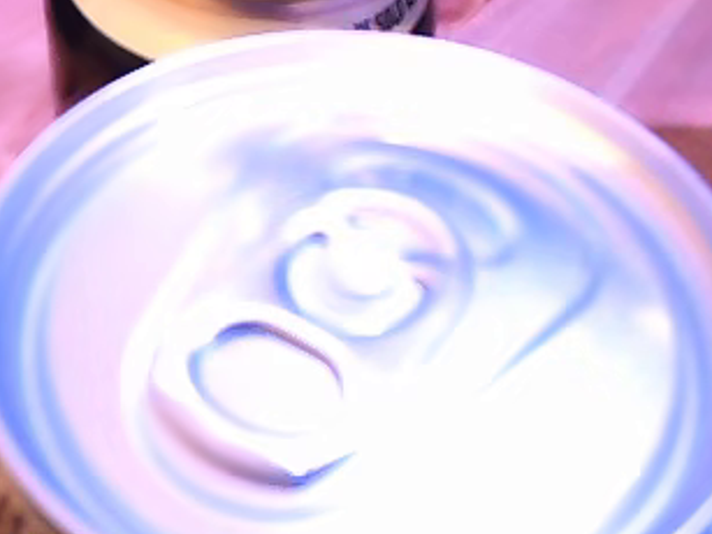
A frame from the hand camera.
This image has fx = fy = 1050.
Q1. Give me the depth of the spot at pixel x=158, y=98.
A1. Roughly 4.4 inches

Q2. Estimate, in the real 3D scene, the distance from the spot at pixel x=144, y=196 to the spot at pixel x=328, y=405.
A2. Roughly 1.2 inches

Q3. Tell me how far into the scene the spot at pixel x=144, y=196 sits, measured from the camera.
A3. Roughly 4.2 inches

